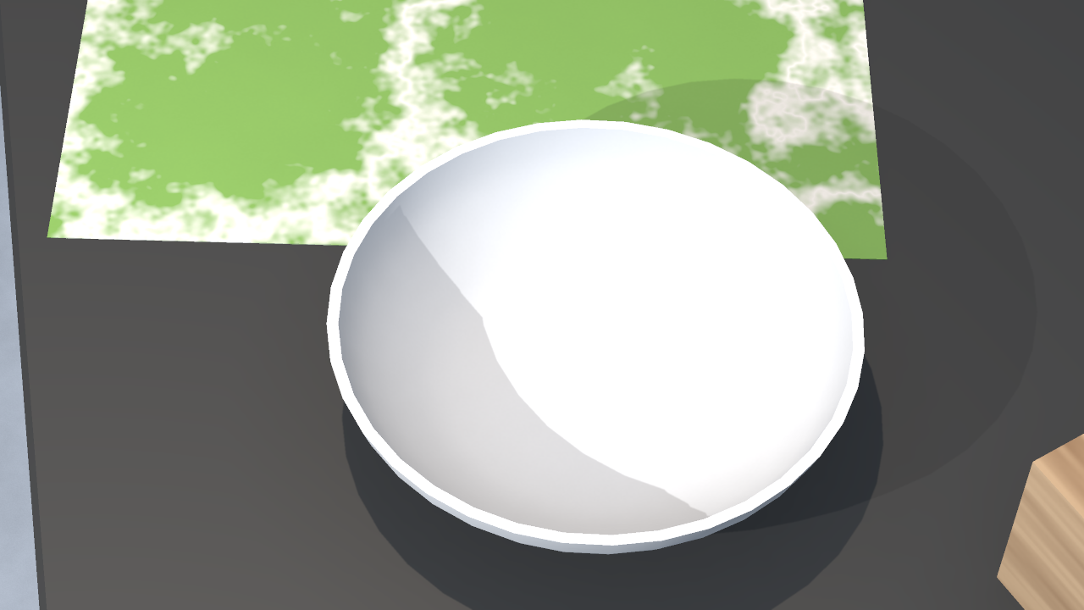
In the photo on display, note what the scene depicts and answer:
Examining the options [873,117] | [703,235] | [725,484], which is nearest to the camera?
[725,484]

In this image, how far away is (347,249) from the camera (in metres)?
0.670

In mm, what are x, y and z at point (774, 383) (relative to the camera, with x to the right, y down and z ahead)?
(62, 21, 677)

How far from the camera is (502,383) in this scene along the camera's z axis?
0.682 meters

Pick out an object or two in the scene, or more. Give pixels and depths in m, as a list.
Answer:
- bowl (595,335): 0.692 m

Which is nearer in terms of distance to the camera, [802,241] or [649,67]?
[802,241]

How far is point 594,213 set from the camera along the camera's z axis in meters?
0.707

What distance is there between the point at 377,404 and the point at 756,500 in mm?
103

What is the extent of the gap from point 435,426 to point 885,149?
0.548 ft

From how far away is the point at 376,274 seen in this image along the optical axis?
679 millimetres

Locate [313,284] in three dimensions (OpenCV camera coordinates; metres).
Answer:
(-0.063, -0.006, 0.706)

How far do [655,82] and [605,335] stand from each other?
0.327ft

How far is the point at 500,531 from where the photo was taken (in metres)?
0.620

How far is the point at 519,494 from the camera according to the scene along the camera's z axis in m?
0.658

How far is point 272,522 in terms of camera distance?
0.657 meters

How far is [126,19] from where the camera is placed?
0.767 meters

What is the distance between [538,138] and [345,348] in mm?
87

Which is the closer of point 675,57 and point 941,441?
point 941,441
